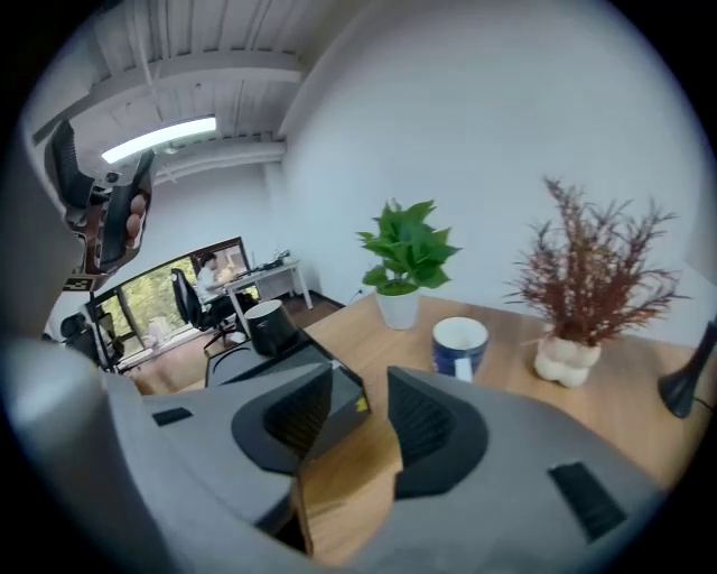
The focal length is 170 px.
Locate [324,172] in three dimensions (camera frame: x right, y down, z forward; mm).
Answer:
(-365, -1202, 1587)

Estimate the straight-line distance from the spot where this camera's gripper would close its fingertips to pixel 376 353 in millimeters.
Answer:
236

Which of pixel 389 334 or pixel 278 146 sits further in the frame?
pixel 278 146

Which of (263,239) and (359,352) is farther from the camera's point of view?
(263,239)

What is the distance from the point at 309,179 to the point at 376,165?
3.769 ft

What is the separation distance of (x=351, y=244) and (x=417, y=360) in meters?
1.507

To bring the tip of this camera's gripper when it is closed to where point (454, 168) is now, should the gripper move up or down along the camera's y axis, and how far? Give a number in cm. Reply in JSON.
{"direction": "up", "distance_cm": 65.3}

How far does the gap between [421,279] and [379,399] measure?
233 mm

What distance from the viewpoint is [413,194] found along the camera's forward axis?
3.154ft

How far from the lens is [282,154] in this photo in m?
2.198

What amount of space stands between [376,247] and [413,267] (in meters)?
0.080

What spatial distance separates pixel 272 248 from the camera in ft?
10.584

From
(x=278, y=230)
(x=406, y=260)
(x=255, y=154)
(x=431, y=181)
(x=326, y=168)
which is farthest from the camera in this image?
(x=278, y=230)

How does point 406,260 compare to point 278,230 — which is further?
point 278,230

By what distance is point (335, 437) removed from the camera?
168mm

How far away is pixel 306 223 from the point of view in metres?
2.284

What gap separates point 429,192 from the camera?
34.31 inches

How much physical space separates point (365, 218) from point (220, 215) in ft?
9.381

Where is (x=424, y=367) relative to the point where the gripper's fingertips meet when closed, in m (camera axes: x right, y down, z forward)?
(0.120, 0.090, 0.159)

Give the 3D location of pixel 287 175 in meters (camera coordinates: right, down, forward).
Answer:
(-1.145, -1.760, 2.323)

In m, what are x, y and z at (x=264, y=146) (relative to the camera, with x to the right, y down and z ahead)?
(-1.439, -2.131, 1.964)

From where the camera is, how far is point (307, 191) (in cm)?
197.4

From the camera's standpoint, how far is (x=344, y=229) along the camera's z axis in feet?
5.469

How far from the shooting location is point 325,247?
210.3 centimetres

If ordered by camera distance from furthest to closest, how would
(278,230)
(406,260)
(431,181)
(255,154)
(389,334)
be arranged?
(278,230), (255,154), (431,181), (389,334), (406,260)

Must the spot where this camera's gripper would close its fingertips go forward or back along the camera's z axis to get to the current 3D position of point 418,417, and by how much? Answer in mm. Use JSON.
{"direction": "back", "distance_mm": 35}

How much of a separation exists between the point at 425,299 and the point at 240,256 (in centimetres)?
355.2
